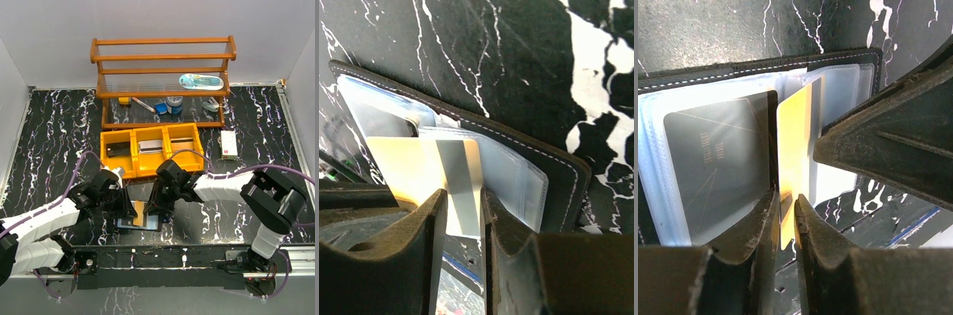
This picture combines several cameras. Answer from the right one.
Input: How far left or right should I steer the arm to line up with the grey card at (x=713, y=166) (cm)? Use signs: + is right.
Output: -3.3
Input: How far away from the viewer does the grey card at (x=713, y=166) sit (cm)?
Output: 13.1
